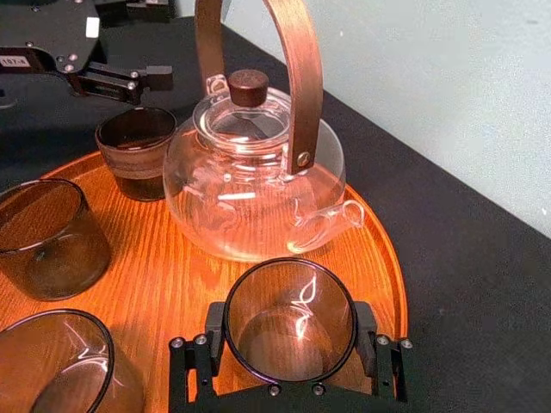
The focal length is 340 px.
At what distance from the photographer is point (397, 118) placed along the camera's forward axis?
39.2 centimetres

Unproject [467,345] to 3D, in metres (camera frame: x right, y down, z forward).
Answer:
(0.125, 0.088, 0.222)

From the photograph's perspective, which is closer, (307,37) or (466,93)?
(307,37)

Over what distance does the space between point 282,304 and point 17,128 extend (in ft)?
1.317

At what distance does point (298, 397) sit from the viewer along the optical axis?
0.123 metres

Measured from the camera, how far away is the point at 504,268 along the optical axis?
265 mm

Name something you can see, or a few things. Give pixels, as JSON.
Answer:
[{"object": "glass", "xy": [292, 320]}]

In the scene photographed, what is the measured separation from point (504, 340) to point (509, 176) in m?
0.154

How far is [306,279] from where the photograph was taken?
0.192 metres

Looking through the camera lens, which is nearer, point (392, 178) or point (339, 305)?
point (339, 305)

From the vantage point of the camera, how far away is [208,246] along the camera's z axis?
0.817ft

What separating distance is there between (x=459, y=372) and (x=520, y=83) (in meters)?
0.229

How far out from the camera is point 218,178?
0.224m

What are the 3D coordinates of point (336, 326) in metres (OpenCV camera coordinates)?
(0.032, 0.063, 0.185)

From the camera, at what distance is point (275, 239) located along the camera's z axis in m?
0.232

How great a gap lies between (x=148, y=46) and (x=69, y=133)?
278 mm

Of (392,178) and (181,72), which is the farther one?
(181,72)

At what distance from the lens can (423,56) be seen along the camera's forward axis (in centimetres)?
33.6
